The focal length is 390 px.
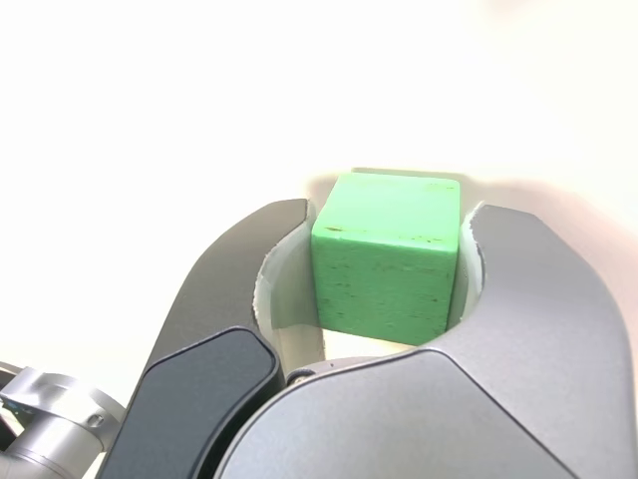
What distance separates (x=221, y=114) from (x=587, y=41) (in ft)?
0.378

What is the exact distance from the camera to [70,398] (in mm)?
330

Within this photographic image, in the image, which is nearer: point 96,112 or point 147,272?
point 96,112

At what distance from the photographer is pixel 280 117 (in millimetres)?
139

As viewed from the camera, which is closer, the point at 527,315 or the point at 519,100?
the point at 527,315

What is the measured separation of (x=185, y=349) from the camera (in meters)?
0.071

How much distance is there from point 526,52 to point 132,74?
0.134 meters

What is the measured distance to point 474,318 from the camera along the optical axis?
66 millimetres

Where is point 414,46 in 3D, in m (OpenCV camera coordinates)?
(0.029, -0.057, 0.113)

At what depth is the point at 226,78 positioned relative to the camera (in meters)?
0.136

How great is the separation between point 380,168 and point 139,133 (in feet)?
0.332

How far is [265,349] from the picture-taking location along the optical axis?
69 mm

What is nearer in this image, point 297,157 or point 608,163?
point 608,163

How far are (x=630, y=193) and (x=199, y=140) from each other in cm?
15.0

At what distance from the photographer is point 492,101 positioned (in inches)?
4.56

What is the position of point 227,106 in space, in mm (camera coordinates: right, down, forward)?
(-32, -49, 142)

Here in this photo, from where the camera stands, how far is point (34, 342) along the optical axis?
319 mm
